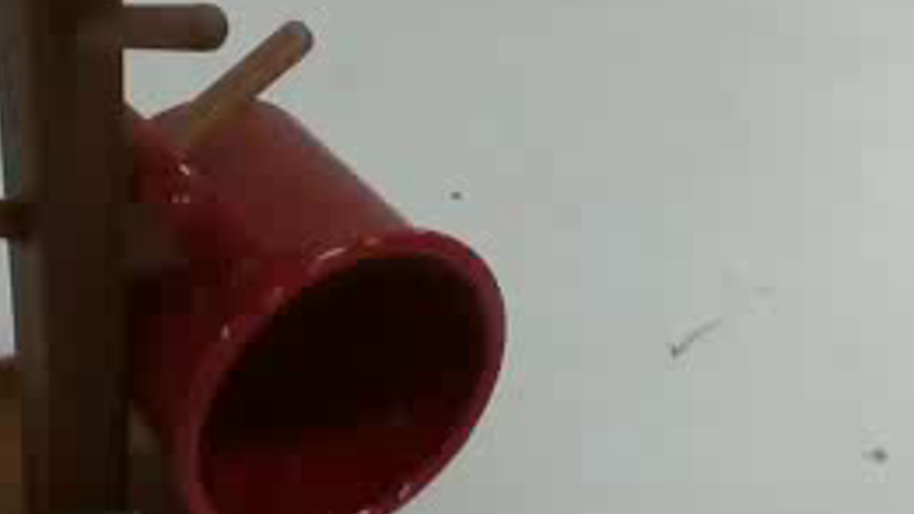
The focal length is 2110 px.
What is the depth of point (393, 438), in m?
0.58
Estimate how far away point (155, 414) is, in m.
0.53
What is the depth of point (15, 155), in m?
0.49
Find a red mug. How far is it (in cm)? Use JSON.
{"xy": [320, 333], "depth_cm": 60.3}
